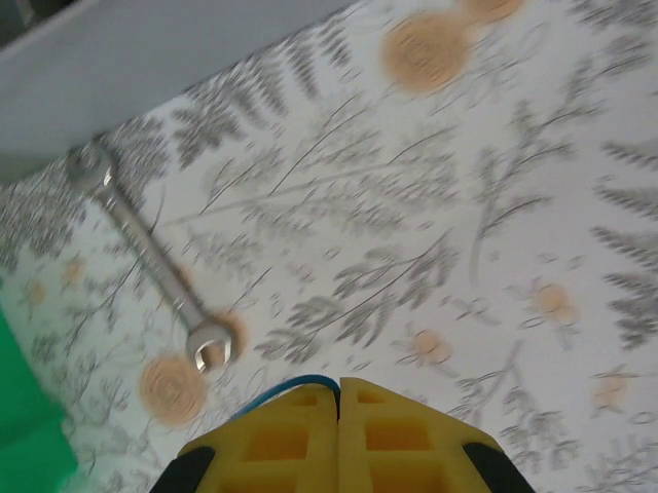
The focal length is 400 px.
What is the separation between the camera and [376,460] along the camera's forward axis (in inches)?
2.35

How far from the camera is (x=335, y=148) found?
20.1cm

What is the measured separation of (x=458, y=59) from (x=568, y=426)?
0.17 m

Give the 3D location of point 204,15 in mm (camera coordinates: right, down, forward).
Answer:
(-54, -98, 169)

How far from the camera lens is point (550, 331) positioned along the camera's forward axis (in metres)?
0.18

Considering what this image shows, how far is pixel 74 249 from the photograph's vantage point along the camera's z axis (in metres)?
0.23

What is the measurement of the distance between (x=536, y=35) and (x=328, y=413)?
193 millimetres

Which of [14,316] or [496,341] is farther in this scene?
[14,316]

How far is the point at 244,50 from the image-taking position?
0.671 feet

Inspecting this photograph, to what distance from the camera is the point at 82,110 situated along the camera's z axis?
7.84 inches

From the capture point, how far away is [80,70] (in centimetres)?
17.0

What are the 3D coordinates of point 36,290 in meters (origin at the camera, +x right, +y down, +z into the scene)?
(-0.176, 0.026, 0.236)

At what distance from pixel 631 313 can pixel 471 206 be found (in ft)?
0.27

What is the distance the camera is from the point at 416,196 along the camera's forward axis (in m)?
0.19

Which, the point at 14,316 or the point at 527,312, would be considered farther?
the point at 14,316

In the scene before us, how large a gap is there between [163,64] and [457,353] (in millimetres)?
194

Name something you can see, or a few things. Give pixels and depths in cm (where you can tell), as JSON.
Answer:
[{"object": "steel wrench", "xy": [155, 271], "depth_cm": 21.5}, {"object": "blue wire", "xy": [295, 381]}]

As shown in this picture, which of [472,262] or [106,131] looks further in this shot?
[106,131]
